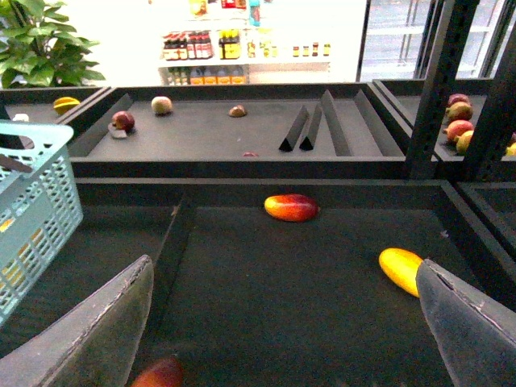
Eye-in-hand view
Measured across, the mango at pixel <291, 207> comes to 2.6 inches.
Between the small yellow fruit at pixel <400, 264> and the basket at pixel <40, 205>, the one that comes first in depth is the basket.
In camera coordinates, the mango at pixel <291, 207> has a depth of 29.2 inches.
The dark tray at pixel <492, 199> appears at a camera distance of 29.5 inches.
